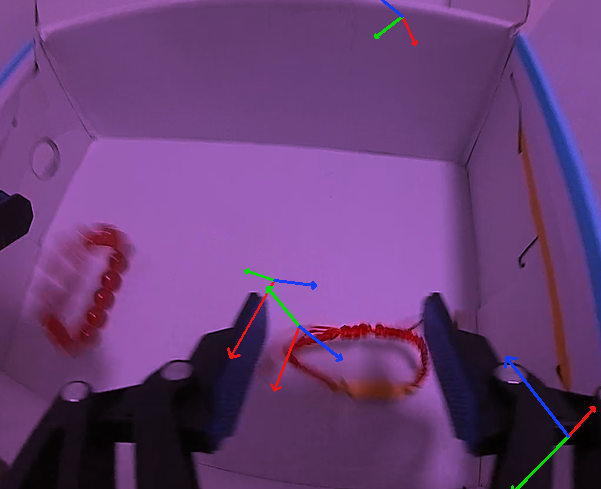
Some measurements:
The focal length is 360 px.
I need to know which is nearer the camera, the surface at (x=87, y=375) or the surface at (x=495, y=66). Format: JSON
{"value": "surface at (x=495, y=66)"}
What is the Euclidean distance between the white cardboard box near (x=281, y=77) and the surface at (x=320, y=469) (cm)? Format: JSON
{"value_cm": 22.6}
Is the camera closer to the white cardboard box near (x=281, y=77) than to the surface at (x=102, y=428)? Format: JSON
{"value": false}
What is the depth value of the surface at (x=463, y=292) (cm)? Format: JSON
{"value_cm": 19.9}
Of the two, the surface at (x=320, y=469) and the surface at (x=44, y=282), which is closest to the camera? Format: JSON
{"value": "surface at (x=320, y=469)"}
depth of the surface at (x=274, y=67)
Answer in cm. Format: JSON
{"value_cm": 20.2}
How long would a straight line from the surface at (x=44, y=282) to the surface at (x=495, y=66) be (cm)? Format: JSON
{"value_cm": 34.1}
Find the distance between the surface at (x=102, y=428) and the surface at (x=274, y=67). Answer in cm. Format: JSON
{"value_cm": 20.4}
